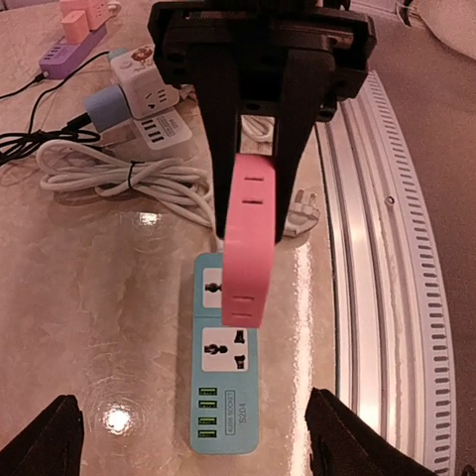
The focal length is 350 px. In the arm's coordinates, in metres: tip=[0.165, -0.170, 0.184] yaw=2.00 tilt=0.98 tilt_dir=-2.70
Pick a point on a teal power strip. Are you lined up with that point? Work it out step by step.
Teal power strip: pixel (223, 426)
Spot straight below the gripper: (199, 419)
Error right in the image: about 0.017 m
Error up in the image: about -0.007 m
Image right, in the arm's axes = (cos(yaw), sin(yaw)) = (cos(2.00), sin(2.00)) = (-0.416, 0.909)
Image up, in the arm's axes = (-sin(yaw), cos(yaw)) = (-0.909, -0.416)
Move = error right * image right + error up * image up = 0.017 * (-0.416, 0.909) + (-0.007) * (-0.909, -0.416) = (-0.001, 0.018) m
Goal = tip + move = (0.165, -0.170) + (-0.001, 0.018) = (0.164, -0.152) m
Length of the move = sqrt((-0.001)^2 + 0.018^2) = 0.018 m
Lined up (within 0.02 m)? 0.018 < 0.02, so yes
